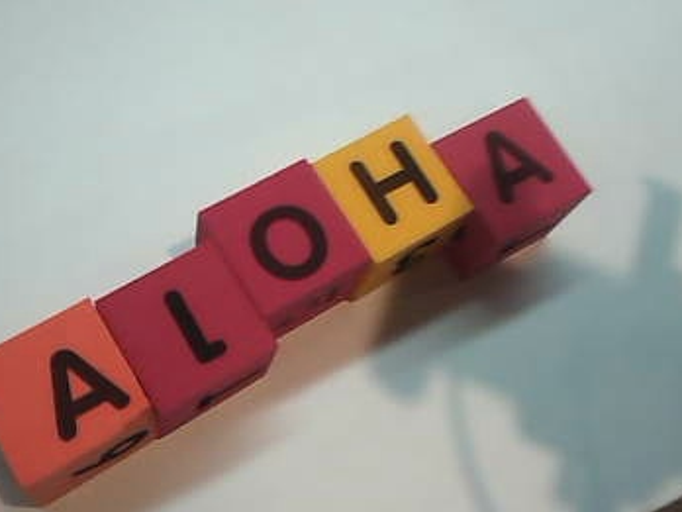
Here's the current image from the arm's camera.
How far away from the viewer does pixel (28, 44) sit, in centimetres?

41.5

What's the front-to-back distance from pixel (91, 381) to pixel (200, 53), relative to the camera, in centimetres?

11.0

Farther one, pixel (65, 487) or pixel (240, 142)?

pixel (240, 142)

